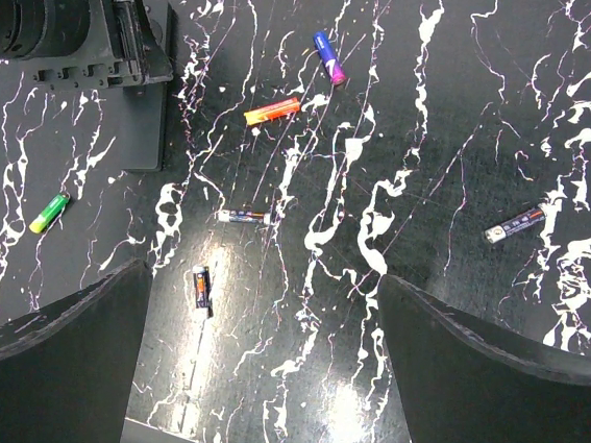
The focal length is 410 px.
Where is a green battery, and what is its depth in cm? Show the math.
Pixel: (60, 199)
Endpoints: (32, 231), (67, 194)
Apparent size = √((67 − 32)² + (231 − 194)²) = 51 px
Actual size ≈ 4.7 cm
Distance from the camera = focal length × actual size ÷ apparent size = 410 × 4.7 ÷ 51 = 37.8 cm
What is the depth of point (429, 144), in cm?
30.3
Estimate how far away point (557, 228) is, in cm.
28.1
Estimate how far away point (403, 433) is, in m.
0.294
